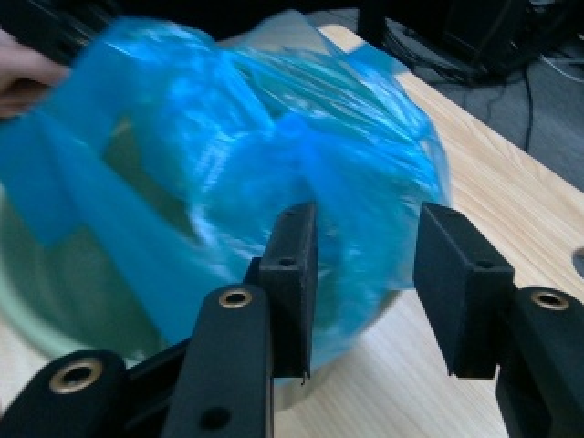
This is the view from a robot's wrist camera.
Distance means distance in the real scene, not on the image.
- point x=356, y=44 ↔ point x=33, y=369 distance: 0.605 m
- point x=533, y=356 ↔ point x=283, y=256 distance: 0.046 m
- point x=305, y=342 ↔ point x=276, y=316 distance: 0.008 m
- foreground pick, point x=276, y=316 vs point x=524, y=126: point x=276, y=316
- lens-to-point x=356, y=44 distance: 0.648 m
- camera-nearest of point x=305, y=342 and point x=33, y=369: point x=305, y=342
- point x=283, y=256 range from camera: 0.079 m
